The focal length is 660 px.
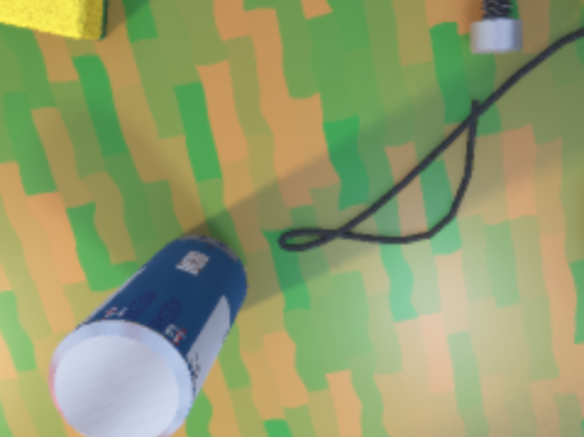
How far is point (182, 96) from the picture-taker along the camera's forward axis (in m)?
0.354

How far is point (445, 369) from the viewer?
1.221 feet

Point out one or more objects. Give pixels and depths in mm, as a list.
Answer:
- can [150, 345]: 239 mm

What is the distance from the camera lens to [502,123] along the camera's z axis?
339 millimetres

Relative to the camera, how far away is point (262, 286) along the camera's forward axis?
37.2cm
